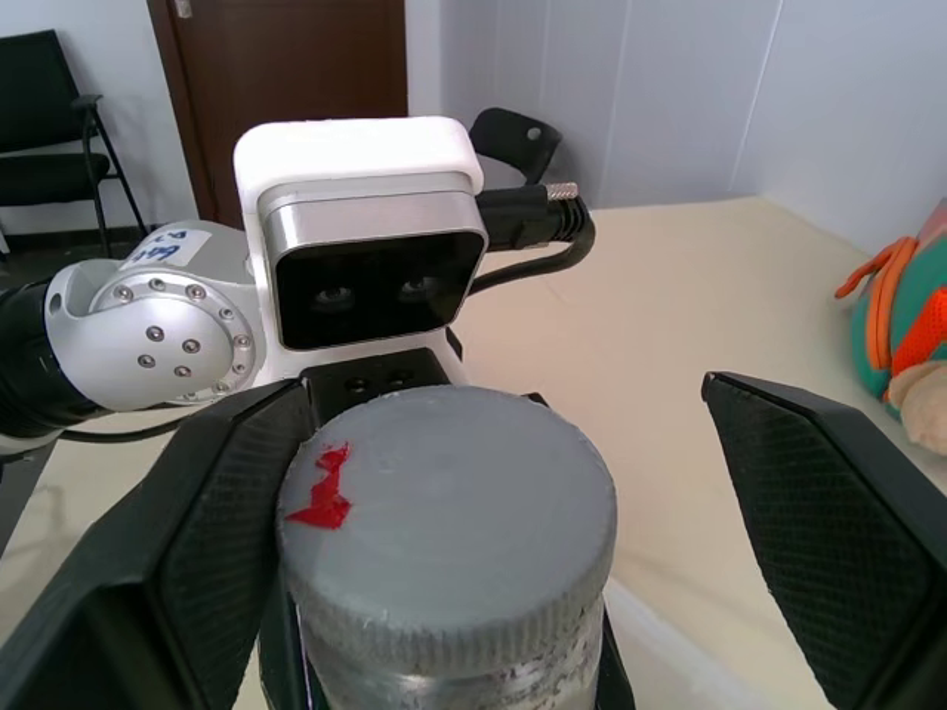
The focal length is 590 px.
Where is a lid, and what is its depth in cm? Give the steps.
Location: (444, 518)
Edge pixels: (280, 540), (616, 518)
Size in the image = √((616 − 280)² + (540 − 518)²) = 337 px
Actual size ≈ 4.4 cm
Distance = focal length × actual size ÷ size in the image = 590 × 4.4 ÷ 337 = 7.7 cm
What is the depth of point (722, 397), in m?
0.097
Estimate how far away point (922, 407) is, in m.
0.337
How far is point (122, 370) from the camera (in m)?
0.200
